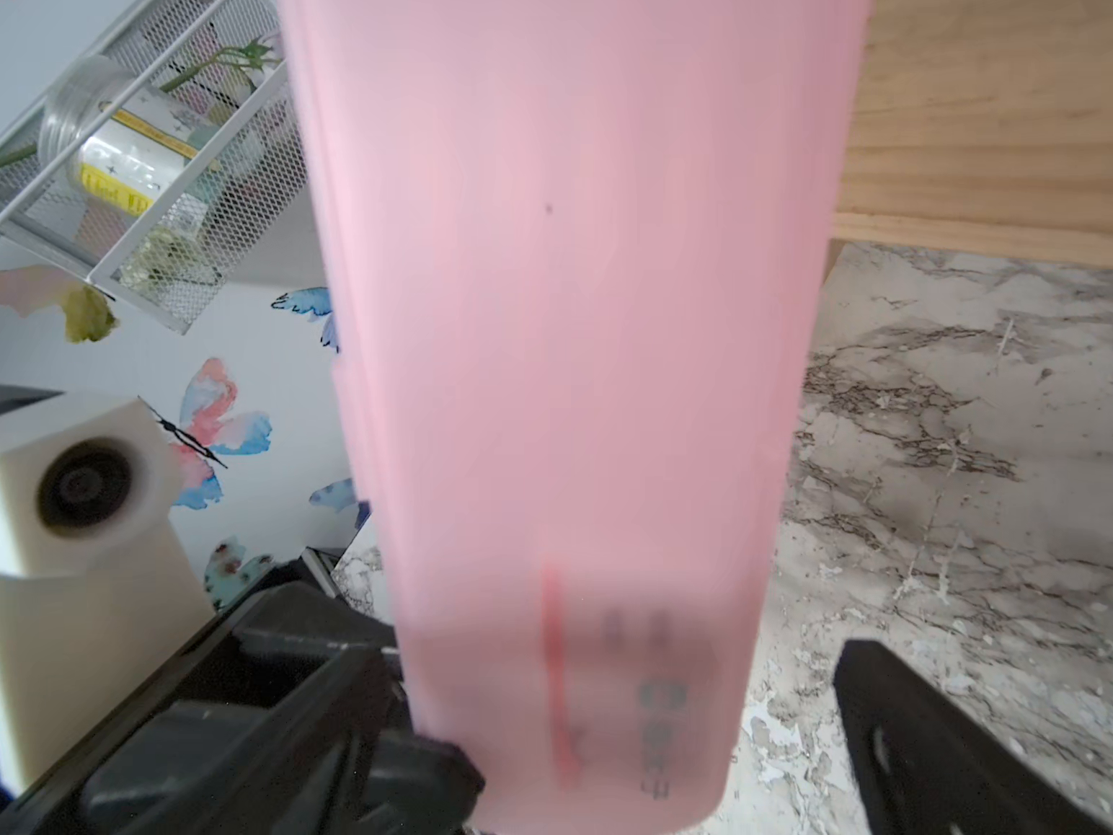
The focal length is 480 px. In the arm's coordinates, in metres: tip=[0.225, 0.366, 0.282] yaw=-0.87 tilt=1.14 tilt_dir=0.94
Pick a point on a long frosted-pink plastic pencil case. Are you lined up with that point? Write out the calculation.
Long frosted-pink plastic pencil case: pixel (572, 139)
Spot straight below the gripper: (600, 675)
Error right in the image: about 0.033 m, after correcting for the viewing angle (in raw pixels, the point is left of the landing spot)
Error up in the image: about 0.042 m
Image right, in the arm's axes = (cos(yaw), sin(yaw)) = (cos(-0.87), sin(-0.87)) = (0.645, -0.764)
Image up, in the arm's axes = (-sin(yaw), cos(yaw)) = (0.764, 0.645)
Move = error right * image right + error up * image up = 0.033 * (0.645, -0.764) + 0.042 * (0.764, 0.645) = (0.053, 0.002) m
Goal = tip + move = (0.225, 0.366) + (0.053, 0.002) = (0.278, 0.368) m
Distance to move = sqrt(0.053^2 + 0.002^2) = 0.053 m
Lined up (within 0.02 m)? 0.053 >= 0.02, so no
